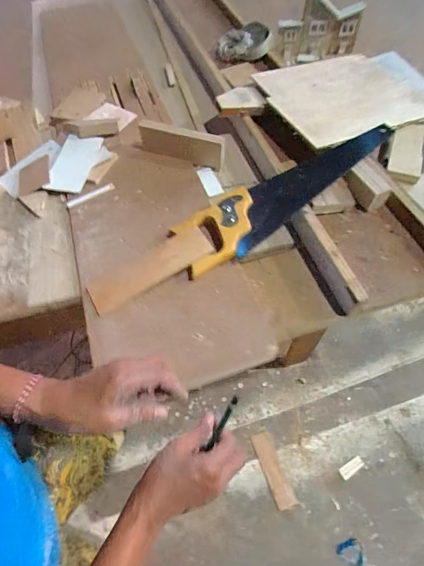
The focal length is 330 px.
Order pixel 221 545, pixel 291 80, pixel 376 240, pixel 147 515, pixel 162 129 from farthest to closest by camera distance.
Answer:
1. pixel 221 545
2. pixel 291 80
3. pixel 162 129
4. pixel 376 240
5. pixel 147 515

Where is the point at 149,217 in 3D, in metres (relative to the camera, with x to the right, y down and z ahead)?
(-0.099, -0.105, 0.520)

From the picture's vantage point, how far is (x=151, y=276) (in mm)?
456

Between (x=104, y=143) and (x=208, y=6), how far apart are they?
1.998 ft

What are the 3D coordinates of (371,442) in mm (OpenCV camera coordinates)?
(524, 524, 1077)

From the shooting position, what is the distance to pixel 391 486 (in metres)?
1.020

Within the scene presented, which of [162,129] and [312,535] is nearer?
[162,129]

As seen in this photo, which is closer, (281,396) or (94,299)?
(94,299)

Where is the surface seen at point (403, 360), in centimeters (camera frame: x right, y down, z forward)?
(70.1, 28.2, 120.0)

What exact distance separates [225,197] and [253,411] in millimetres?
837

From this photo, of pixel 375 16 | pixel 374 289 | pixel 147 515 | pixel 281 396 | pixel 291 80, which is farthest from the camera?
pixel 281 396

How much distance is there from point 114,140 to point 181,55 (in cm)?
30.0

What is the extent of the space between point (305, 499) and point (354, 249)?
884 millimetres

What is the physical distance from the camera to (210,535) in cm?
95.9

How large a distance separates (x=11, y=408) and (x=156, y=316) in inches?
7.63

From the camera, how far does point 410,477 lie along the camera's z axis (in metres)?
1.028

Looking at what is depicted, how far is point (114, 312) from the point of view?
44.1 centimetres

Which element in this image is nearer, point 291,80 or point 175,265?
point 175,265

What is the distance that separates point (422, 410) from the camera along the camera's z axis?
1.109m

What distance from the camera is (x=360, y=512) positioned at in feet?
3.236

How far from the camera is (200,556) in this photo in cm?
92.8

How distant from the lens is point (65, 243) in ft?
1.655

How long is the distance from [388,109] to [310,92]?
14.4 cm
